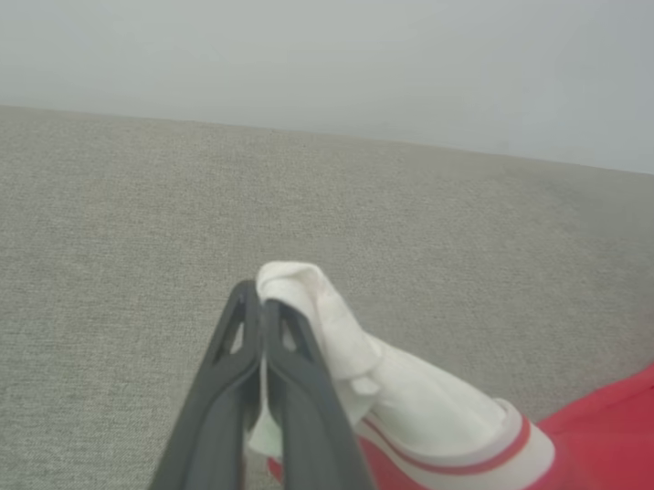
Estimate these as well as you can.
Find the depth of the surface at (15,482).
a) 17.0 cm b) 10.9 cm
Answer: a
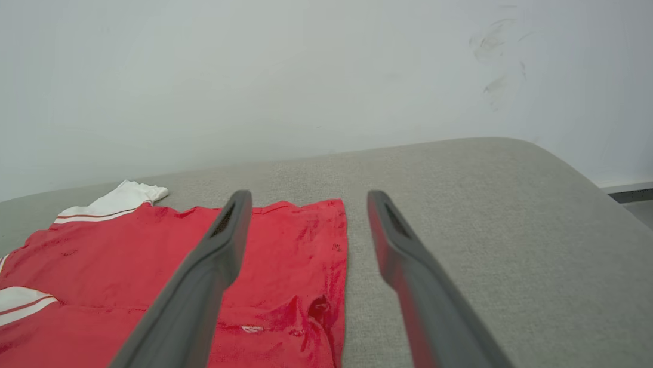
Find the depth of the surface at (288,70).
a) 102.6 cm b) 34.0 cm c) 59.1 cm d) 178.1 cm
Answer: c
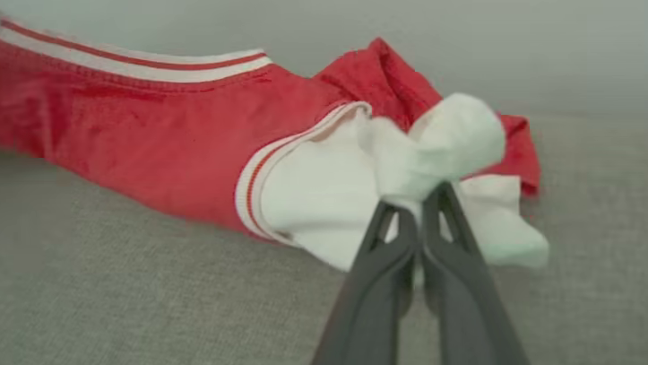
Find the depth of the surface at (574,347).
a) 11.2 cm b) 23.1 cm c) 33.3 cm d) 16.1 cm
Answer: d
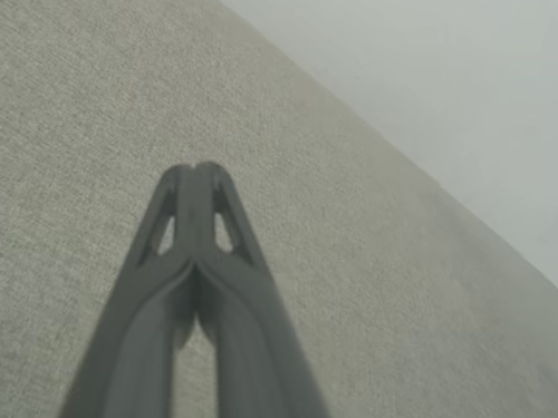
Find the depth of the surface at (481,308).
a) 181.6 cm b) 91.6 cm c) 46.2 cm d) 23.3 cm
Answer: c
